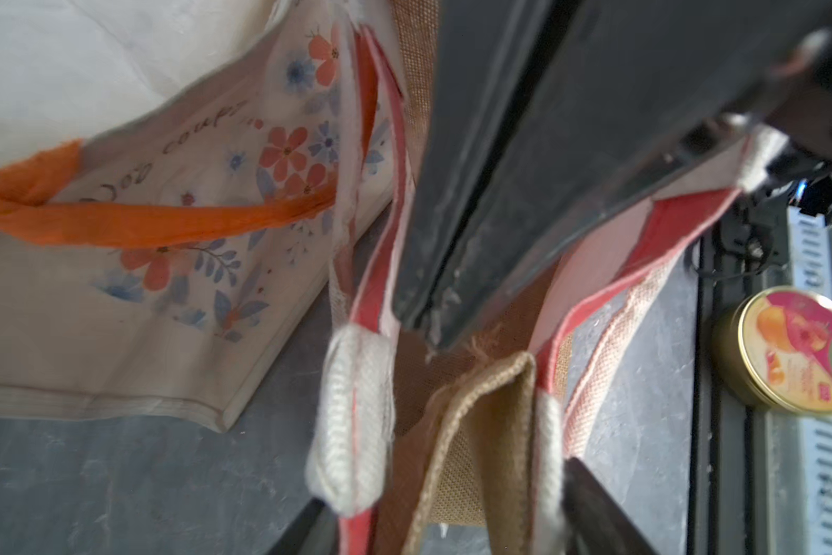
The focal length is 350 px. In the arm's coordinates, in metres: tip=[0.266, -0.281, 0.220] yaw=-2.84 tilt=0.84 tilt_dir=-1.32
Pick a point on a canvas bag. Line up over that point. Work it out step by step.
Canvas bag: at (190, 232)
Going straight down, the gripper lands at: (448, 431)
Error right in the image ≈ -0.117 m
Error up in the image ≈ 0.082 m
Image right, in the arm's axes = (cos(yaw), sin(yaw)) = (cos(-2.84), sin(-2.84)) = (-0.955, -0.297)
Image up, in the arm's axes = (-sin(yaw), cos(yaw)) = (0.297, -0.955)
Move = error right × image right + error up × image up = -0.117 × (-0.955, -0.297) + 0.082 × (0.297, -0.955) = (0.136, -0.044) m
New position = tip + move = (0.266, -0.281) + (0.136, -0.044) = (0.402, -0.325) m
Length of the move = √(0.136² + (-0.044)²) = 0.143 m
Lined up before moving (within 0.02 m)? 0.143 ≥ 0.02, so no
